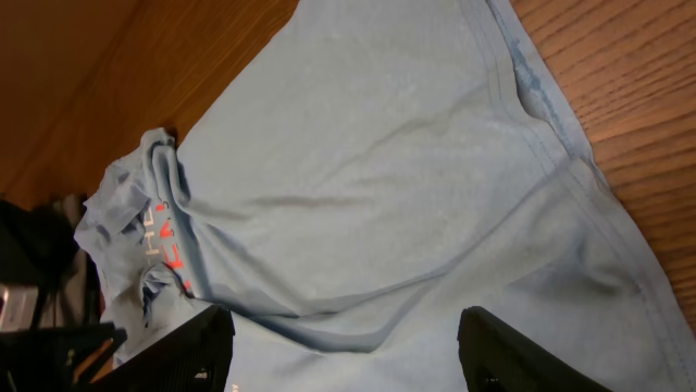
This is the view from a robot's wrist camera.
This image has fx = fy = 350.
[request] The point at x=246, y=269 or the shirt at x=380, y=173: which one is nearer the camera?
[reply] The shirt at x=380, y=173 sits closer.
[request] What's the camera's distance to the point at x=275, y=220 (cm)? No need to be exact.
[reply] Roughly 34 centimeters from the viewpoint.
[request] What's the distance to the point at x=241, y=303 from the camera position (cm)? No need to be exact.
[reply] Somewhere near 38 centimeters.
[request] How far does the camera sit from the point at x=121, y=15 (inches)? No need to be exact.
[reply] It's roughly 18 inches from the lens.
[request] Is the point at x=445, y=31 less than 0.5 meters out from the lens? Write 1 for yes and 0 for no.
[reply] 1
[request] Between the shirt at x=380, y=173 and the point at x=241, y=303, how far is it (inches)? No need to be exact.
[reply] It comes to 8 inches.
